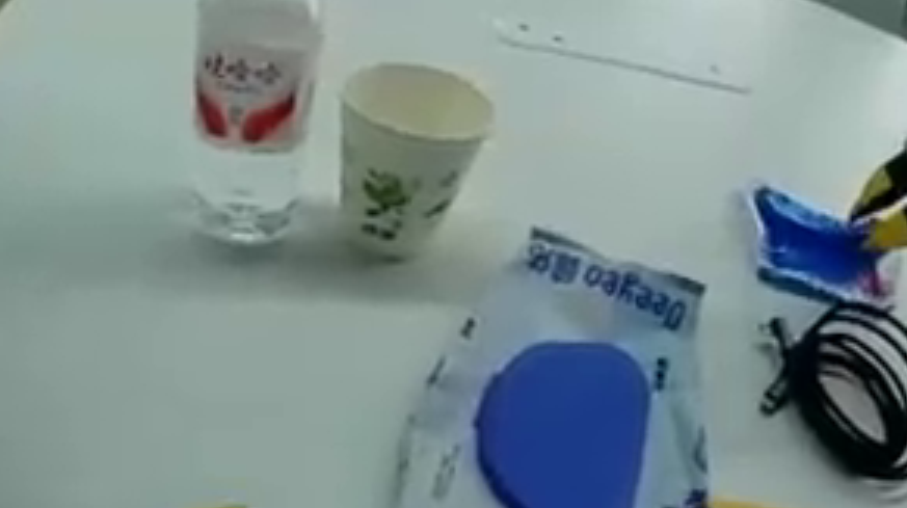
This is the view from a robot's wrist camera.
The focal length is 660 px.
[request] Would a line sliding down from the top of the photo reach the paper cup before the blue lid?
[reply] yes
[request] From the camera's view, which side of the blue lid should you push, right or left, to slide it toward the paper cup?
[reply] right
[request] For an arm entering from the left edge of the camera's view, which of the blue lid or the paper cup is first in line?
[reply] the paper cup
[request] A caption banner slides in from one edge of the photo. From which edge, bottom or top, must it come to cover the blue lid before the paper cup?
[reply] bottom
